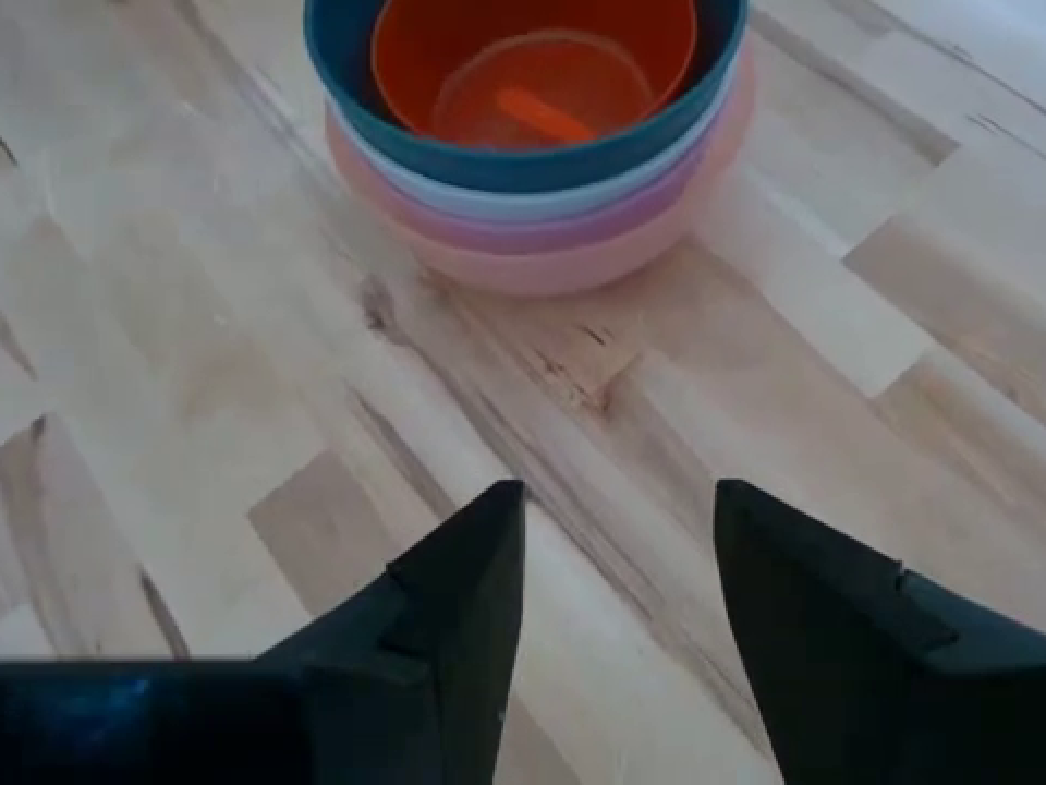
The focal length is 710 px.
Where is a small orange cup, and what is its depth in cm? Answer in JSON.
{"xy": [506, 75], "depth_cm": 29.6}
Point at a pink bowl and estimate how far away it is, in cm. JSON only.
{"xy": [558, 271], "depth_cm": 26.1}
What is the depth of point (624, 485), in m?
0.28
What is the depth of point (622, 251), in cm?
26.1
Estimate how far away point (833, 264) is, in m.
0.31
